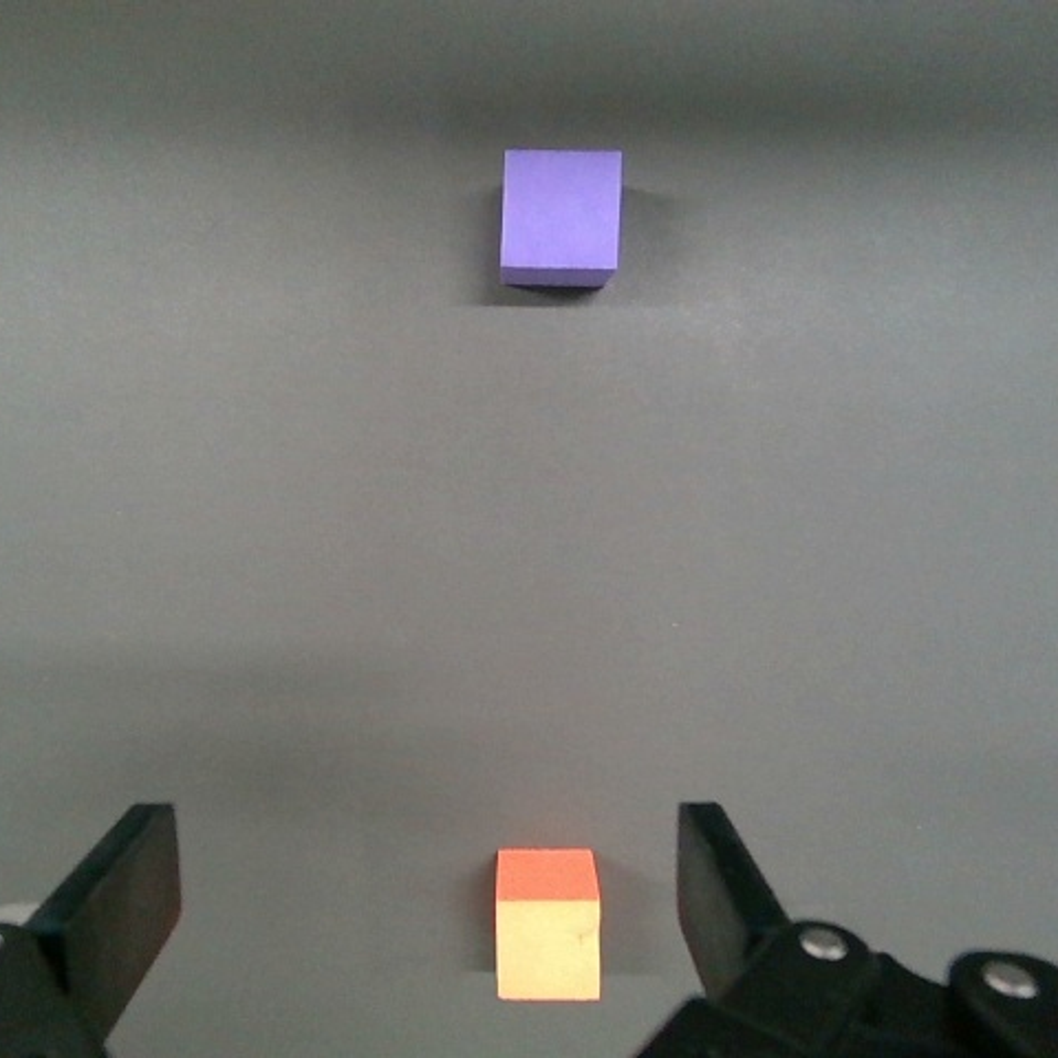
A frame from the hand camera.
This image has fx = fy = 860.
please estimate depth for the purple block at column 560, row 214 about 44.4 cm
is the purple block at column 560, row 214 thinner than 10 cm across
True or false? true
